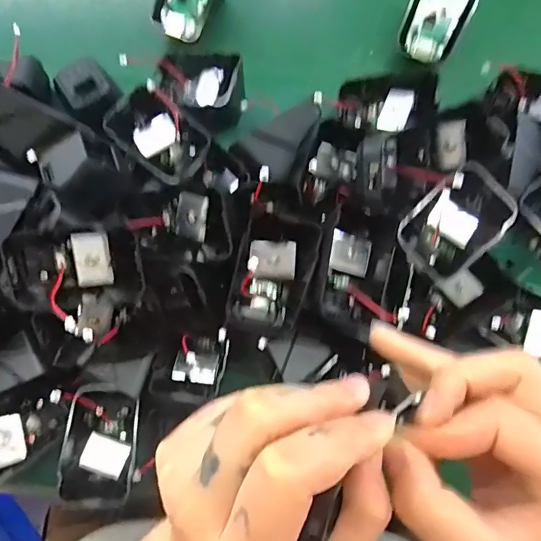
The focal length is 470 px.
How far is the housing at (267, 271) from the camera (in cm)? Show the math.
Opposite edges: (289, 212), (257, 335)
Physical size ≈ 7.5 cm
Apparent size = √((289 − 257)² + (335 − 212)²) = 127 px
Distance from the camera = focal length × physical size ÷ apparent size = 470 × 7.5 ÷ 127 = 27.8 cm
